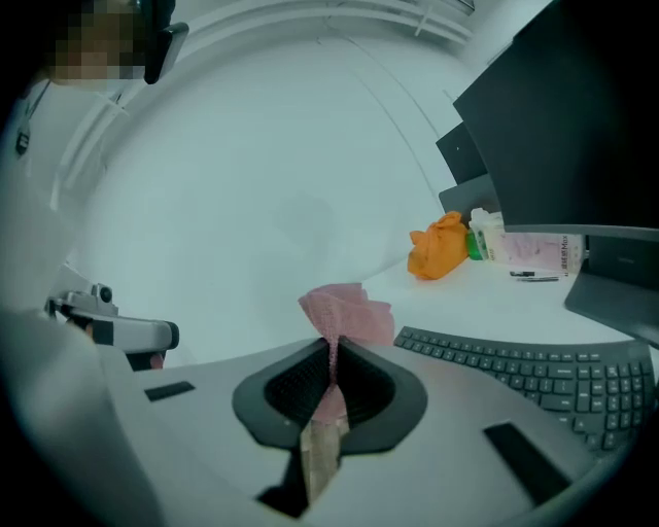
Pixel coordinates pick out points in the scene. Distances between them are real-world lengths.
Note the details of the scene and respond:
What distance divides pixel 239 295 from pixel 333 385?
2.566 ft

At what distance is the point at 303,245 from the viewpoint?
0.753 m

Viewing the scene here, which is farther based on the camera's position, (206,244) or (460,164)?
(206,244)

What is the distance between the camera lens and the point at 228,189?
0.685 m

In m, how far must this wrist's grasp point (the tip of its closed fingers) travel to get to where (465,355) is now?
0.226

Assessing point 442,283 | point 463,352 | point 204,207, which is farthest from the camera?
point 204,207

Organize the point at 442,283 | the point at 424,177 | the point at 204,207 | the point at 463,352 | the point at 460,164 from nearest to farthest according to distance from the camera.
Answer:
1. the point at 463,352
2. the point at 442,283
3. the point at 460,164
4. the point at 204,207
5. the point at 424,177

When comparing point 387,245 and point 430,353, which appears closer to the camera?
point 430,353

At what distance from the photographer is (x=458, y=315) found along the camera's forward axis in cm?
27.0

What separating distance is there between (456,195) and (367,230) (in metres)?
0.437

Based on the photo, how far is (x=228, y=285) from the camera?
704 millimetres

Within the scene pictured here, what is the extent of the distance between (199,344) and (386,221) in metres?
1.279

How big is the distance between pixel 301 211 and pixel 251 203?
258mm

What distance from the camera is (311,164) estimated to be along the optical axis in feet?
2.427

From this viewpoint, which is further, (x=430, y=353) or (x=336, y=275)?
(x=336, y=275)

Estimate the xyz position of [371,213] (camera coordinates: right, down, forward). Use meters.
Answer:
(0.203, -0.250, 0.785)

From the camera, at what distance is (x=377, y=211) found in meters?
0.788

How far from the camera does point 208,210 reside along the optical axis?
2.201ft

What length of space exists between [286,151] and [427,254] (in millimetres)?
832

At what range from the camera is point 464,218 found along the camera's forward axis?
0.471 m

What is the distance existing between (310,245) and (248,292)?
0.394m

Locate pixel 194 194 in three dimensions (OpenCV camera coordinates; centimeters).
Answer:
(-75.7, -36.8, 64.9)

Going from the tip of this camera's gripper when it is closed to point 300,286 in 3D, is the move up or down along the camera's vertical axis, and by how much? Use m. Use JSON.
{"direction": "down", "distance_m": 0.073}

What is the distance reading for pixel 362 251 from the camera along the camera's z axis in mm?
788

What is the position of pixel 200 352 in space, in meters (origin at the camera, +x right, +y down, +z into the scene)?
(-0.788, 0.546, 0.685)

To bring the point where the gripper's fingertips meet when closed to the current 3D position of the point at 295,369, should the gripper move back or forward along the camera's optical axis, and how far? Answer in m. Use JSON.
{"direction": "back", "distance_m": 0.040}

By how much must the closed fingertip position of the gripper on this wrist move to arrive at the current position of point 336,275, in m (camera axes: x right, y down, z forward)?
(0.026, 0.018, 0.672)
